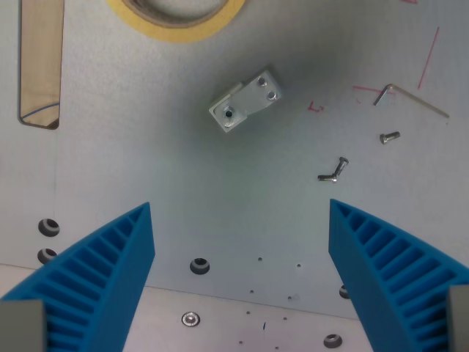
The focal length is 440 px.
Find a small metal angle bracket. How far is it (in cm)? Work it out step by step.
Pixel: (245, 100)
Opposite edges: (215, 119), (275, 80)
Apparent span = sqrt((275 - 215)**2 + (119 - 80)**2) = 72 px
Physical span ~ 4.7 cm
Depth = focal length * physical span / apparent span = 440 * 4.7 / 72 = 28.7 cm
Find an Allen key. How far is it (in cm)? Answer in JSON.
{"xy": [421, 102], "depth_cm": 30.2}
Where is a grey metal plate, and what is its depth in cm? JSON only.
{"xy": [183, 169], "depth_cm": 32.0}
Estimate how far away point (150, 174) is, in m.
0.321
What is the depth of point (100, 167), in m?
0.318
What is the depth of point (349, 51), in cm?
28.8
